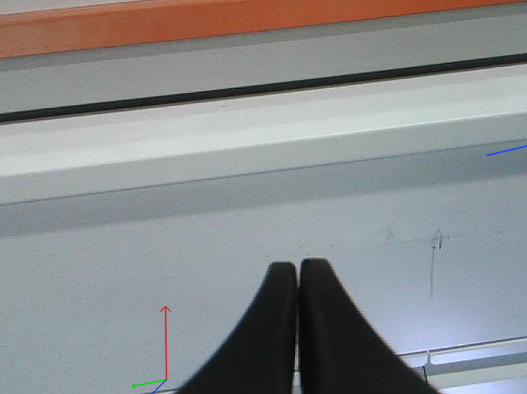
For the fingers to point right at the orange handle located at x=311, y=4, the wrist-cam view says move up.
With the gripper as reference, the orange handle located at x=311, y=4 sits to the right.
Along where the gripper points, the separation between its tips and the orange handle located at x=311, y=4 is 228 mm.
